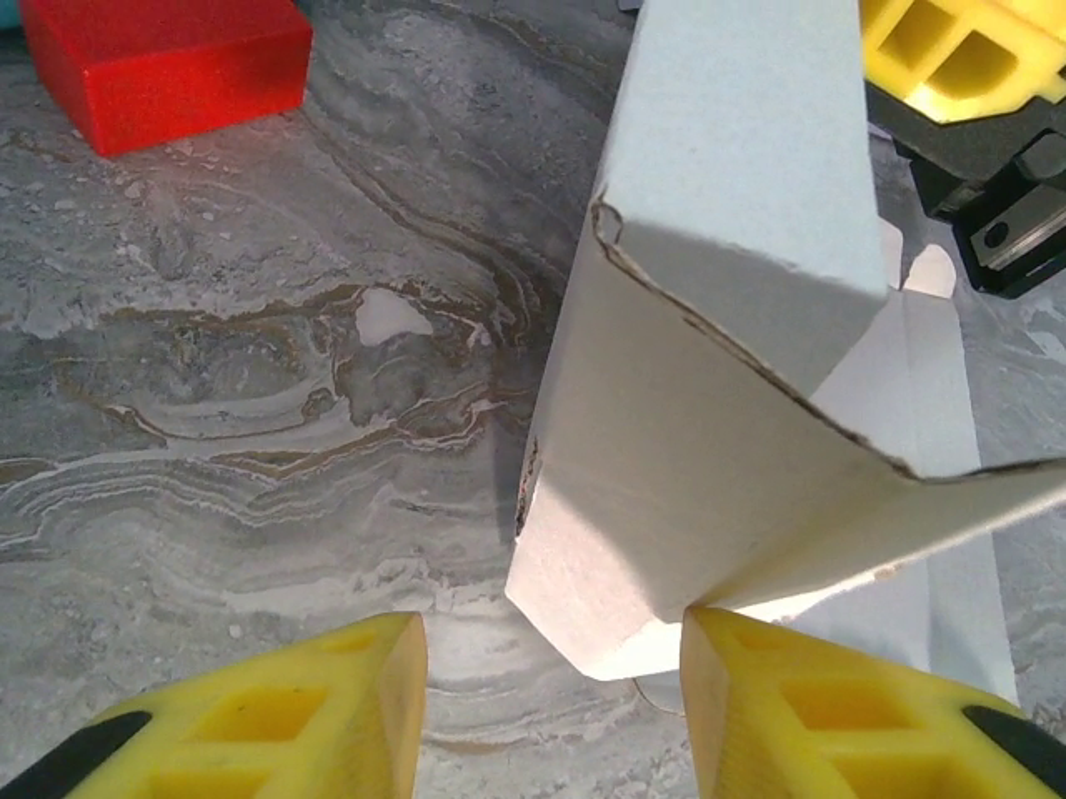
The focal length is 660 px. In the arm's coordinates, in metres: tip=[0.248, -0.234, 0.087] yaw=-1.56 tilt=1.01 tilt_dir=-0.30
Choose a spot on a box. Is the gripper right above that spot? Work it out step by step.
Box: at (717, 450)
Where the gripper would land: (413, 684)
Offset right in the image ≈ 0.001 m
Offset up in the image ≈ 0.016 m
Image right, in the arm's axes = (cos(yaw), sin(yaw)) = (cos(-1.56), sin(-1.56)) = (0.011, -1.000)
Image up, in the arm's axes = (-sin(yaw), cos(yaw)) = (1.000, 0.011)
Move = offset right · image right + offset up · image up = 0.001 · (0.011, -1.000) + 0.016 · (1.000, 0.011) = (0.016, -0.001) m
New position = tip + move = (0.248, -0.234) + (0.016, -0.001) = (0.264, -0.235) m
Distance to move = √(0.016² + (-0.001)²) = 0.016 m
Lined up (within 0.02 m)? 0.016 < 0.02, so yes
